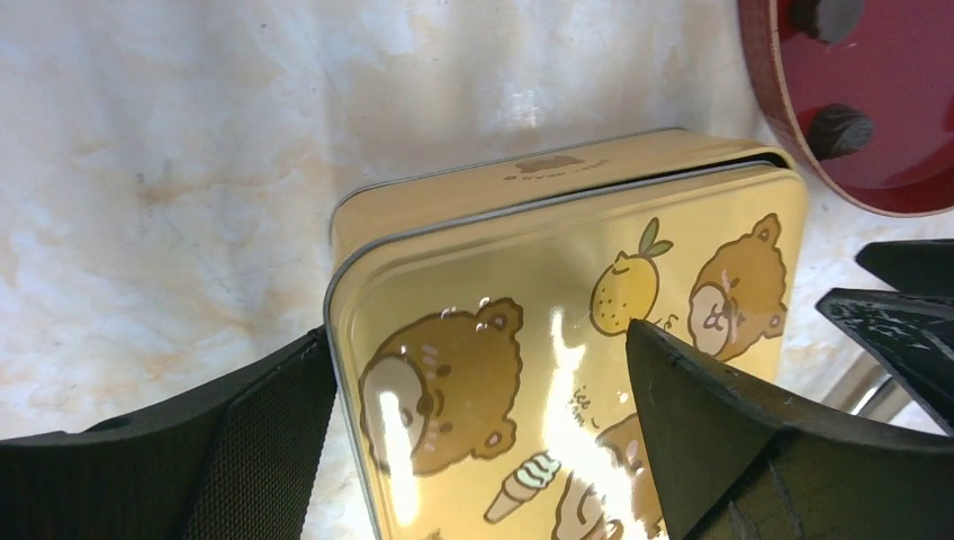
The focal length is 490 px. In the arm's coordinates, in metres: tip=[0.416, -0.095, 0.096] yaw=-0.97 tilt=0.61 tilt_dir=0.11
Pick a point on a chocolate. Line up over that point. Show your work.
Chocolate: at (843, 128)
Spot straight below the gripper: (485, 333)
Gap right in the picture: about 0.207 m
Gap up in the picture: about 0.054 m
Picture right, in the arm's axes = (cos(yaw), sin(yaw)) = (cos(-0.97), sin(-0.97)) = (0.565, -0.825)
Picture up, in the arm's axes = (-sin(yaw), cos(yaw)) = (0.825, 0.565)
Move = gap right * picture right + gap up * picture up = 0.207 * (0.565, -0.825) + 0.054 * (0.825, 0.565) = (0.162, -0.140) m
Goal = tip + move = (0.416, -0.095) + (0.162, -0.140) = (0.578, -0.235) m
Distance to move = sqrt(0.162^2 + (-0.140)^2) = 0.214 m
Lined up before moving (within 0.02 m)? 0.214 >= 0.02, so no
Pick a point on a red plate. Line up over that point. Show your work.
Red plate: at (882, 73)
Spot straight below the gripper: (485, 333)
Gap right in the picture: about 0.244 m
Gap up in the picture: about 0.081 m
Picture right, in the arm's axes = (cos(yaw), sin(yaw)) = (cos(-0.97), sin(-0.97)) = (0.565, -0.825)
Picture up, in the arm's axes = (-sin(yaw), cos(yaw)) = (0.825, 0.565)
Move = gap right * picture right + gap up * picture up = 0.244 * (0.565, -0.825) + 0.081 * (0.825, 0.565) = (0.205, -0.156) m
Goal = tip + move = (0.416, -0.095) + (0.205, -0.156) = (0.621, -0.251) m
Distance to move = sqrt(0.205^2 + (-0.156)^2) = 0.258 m
Lined up before moving (within 0.02 m)? 0.258 >= 0.02, so no
